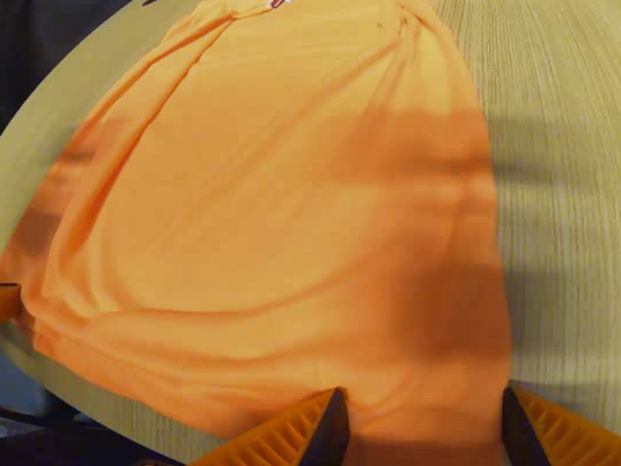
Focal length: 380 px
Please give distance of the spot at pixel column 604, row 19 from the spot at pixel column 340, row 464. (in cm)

approx 44.1 centimeters

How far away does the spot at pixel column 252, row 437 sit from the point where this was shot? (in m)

That's 0.109 meters.

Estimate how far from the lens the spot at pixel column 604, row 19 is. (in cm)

Somewhere near 21.7 centimeters.

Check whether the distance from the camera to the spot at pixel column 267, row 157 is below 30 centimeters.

Yes.

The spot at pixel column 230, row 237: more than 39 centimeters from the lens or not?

No.

